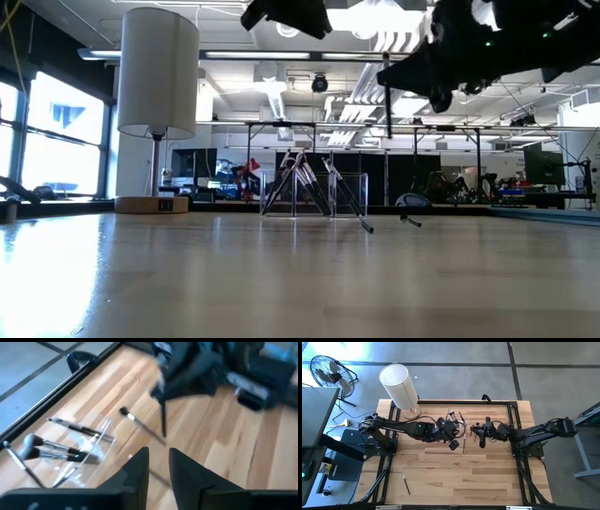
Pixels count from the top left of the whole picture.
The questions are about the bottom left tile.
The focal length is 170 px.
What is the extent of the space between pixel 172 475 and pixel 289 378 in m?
0.153

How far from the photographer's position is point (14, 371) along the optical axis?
166.8cm

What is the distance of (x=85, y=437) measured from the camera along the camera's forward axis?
0.387 m

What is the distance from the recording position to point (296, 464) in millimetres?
371

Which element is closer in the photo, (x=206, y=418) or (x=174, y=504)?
(x=174, y=504)

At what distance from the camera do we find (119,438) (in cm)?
38.9

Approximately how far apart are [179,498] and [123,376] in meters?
0.468

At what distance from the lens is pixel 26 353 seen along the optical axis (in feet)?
5.989

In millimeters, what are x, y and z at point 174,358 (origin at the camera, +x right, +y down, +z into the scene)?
(30, -82, 199)

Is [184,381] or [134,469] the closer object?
[134,469]

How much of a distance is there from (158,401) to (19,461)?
0.353 m

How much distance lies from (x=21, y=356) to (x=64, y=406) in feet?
6.378

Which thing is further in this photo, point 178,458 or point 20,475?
point 20,475

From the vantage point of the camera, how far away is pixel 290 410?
1.488ft

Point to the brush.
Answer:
(164,422)

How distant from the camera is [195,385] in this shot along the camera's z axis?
0.632ft

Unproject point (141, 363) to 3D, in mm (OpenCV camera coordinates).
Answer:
(-24, -205, 539)

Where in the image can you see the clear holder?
(87, 447)

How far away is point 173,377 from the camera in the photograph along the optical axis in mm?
190
